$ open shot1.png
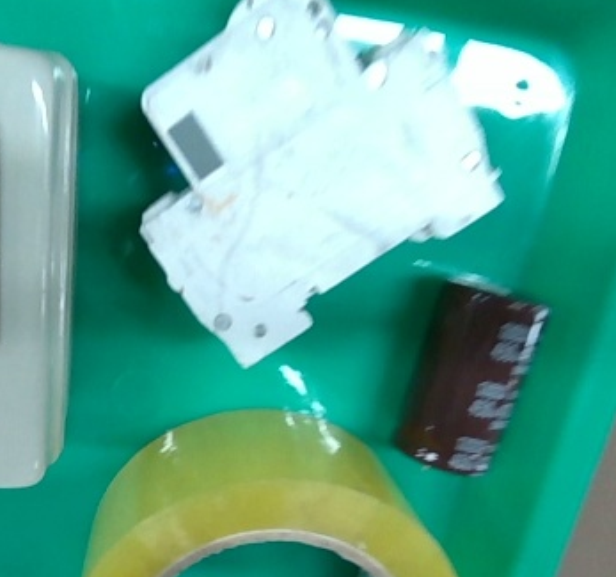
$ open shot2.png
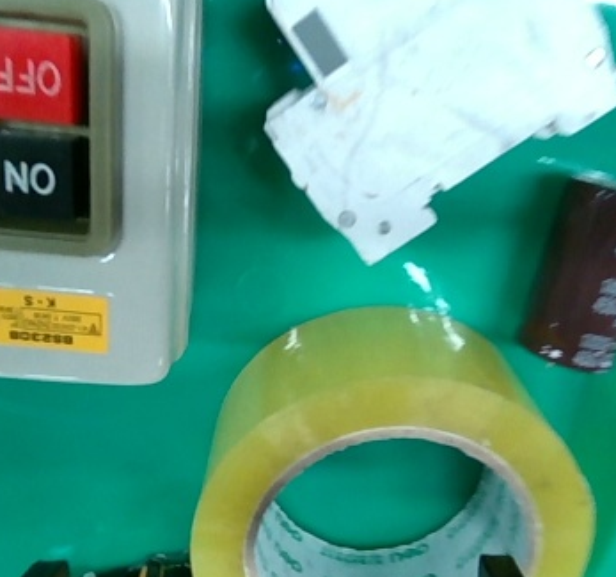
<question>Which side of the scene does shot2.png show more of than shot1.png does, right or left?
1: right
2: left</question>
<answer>2</answer>
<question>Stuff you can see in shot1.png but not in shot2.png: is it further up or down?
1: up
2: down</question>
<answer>1</answer>
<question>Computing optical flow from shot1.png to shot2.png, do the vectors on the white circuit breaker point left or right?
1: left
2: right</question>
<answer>2</answer>
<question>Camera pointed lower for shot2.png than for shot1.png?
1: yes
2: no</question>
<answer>1</answer>
